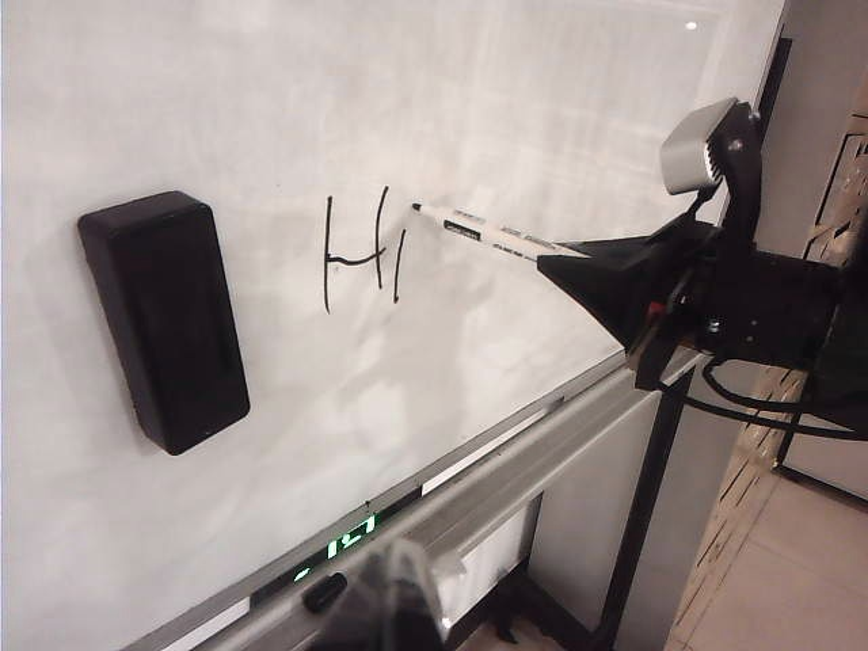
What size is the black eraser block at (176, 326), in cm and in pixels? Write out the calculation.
Actual size: about 12.6 cm
Opposite edges: (138, 200), (209, 436)
Apparent size = sqrt((209 - 138)^2 + (436 - 200)^2) = 246 px
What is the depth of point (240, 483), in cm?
39.8
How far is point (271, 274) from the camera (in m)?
0.353
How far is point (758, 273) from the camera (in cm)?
30.6
